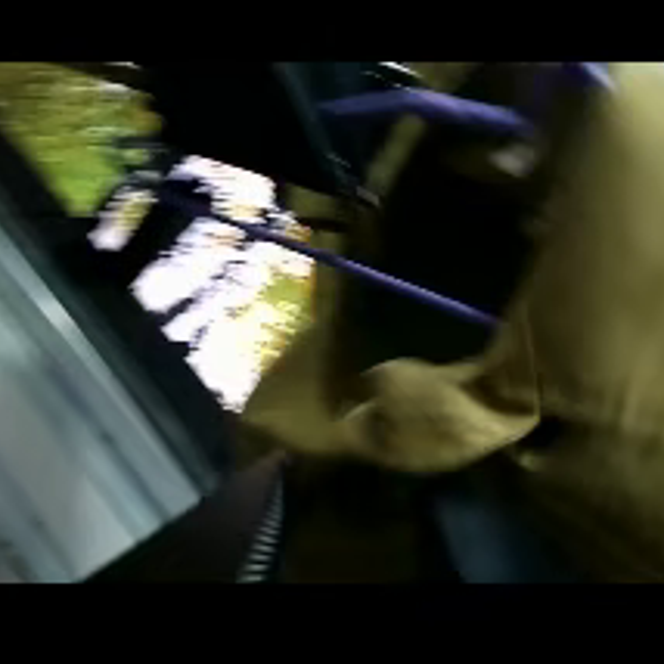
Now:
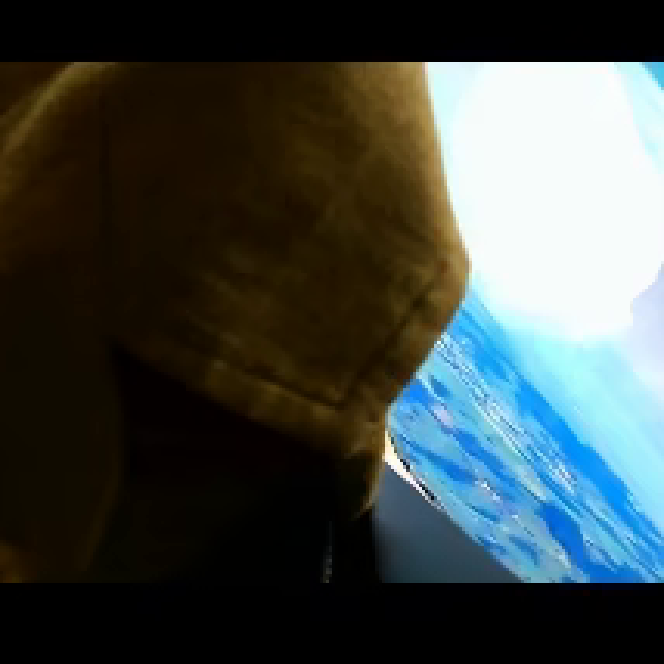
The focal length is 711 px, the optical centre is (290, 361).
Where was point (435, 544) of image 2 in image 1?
on the gripper
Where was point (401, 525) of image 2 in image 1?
on the gripper
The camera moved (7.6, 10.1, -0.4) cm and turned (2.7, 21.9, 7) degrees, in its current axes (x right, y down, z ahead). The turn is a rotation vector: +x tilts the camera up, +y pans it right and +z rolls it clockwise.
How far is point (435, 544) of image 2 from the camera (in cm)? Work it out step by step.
Same point in image 1: it moves with the camera, so can't triangulate
Depth by eye ≈ 11.5 cm
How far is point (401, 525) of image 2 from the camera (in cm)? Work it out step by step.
Same point in image 1: it moves with the camera, so can't triangulate
Depth by eye ≈ 12.4 cm
